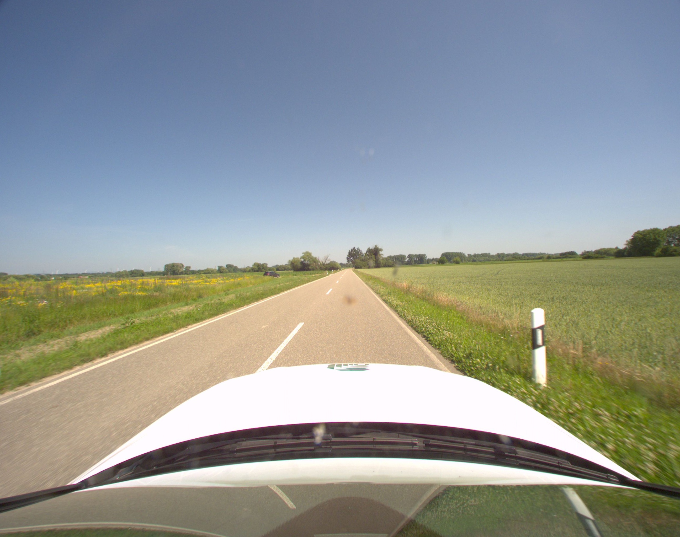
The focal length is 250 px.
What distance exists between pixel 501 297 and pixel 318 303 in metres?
8.59

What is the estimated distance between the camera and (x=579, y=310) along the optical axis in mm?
8856

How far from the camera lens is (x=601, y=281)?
1685 centimetres

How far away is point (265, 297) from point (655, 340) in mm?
14055

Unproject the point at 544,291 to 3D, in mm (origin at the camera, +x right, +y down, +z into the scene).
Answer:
(10908, 1350, 13921)

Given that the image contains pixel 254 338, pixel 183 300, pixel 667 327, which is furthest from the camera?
pixel 183 300

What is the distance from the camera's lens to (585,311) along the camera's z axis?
28.6 feet

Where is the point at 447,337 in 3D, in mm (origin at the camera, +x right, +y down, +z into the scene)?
(1973, 1340, 4896)

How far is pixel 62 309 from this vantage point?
32.0 feet

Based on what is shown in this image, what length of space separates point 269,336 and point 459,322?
14.6ft

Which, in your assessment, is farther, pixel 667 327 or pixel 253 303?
pixel 253 303

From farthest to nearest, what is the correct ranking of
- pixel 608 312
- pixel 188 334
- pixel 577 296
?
pixel 577 296, pixel 608 312, pixel 188 334

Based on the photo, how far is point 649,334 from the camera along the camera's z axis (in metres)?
6.30

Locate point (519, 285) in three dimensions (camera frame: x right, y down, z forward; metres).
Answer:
(12.68, 1.33, 18.44)

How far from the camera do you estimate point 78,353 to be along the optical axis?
458 centimetres

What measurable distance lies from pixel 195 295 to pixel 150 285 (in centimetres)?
1187

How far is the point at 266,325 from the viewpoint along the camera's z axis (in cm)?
702

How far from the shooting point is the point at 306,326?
263 inches

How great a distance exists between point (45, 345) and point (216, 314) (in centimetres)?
488

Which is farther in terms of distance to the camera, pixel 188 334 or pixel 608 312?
pixel 608 312

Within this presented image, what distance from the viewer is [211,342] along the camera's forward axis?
17.7ft

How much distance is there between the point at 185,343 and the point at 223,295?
18.5 m

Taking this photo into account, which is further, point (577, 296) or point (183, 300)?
point (183, 300)
